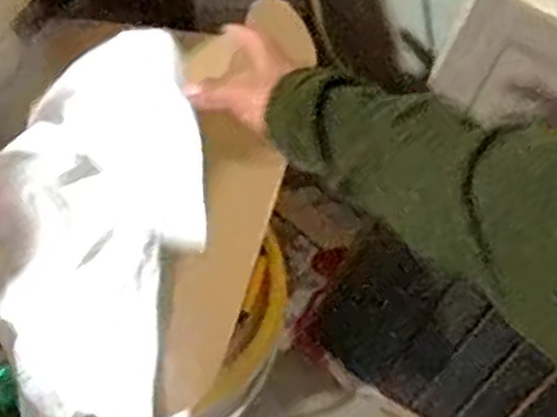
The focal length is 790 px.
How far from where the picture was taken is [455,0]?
3.552 feet

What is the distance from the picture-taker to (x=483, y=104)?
91.9 cm

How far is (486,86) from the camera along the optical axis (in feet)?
2.988

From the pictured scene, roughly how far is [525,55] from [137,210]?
464 millimetres

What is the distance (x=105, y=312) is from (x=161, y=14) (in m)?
0.661

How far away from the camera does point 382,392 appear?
125.6cm

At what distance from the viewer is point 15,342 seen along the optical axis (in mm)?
797

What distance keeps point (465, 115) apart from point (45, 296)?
0.519 m

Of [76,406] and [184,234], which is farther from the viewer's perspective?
[76,406]

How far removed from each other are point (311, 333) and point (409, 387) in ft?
0.569

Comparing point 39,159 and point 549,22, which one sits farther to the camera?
point 549,22

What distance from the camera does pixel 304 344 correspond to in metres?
1.267

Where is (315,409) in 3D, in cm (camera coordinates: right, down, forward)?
(5.7, 31.7, 125.5)

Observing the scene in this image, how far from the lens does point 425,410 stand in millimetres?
1243

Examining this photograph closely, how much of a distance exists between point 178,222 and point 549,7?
18.16 inches

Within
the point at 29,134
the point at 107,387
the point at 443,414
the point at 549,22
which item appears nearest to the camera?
the point at 29,134

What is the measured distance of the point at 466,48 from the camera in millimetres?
900

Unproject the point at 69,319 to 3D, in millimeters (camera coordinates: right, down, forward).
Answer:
(-207, 110, 771)

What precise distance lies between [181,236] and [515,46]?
436mm

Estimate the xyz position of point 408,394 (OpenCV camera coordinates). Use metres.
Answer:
(0.203, 0.292, 1.249)

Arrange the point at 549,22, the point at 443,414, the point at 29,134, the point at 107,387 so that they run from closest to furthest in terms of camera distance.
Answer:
the point at 29,134, the point at 107,387, the point at 549,22, the point at 443,414

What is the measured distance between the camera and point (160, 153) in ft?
2.283

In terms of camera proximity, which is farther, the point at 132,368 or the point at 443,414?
the point at 443,414
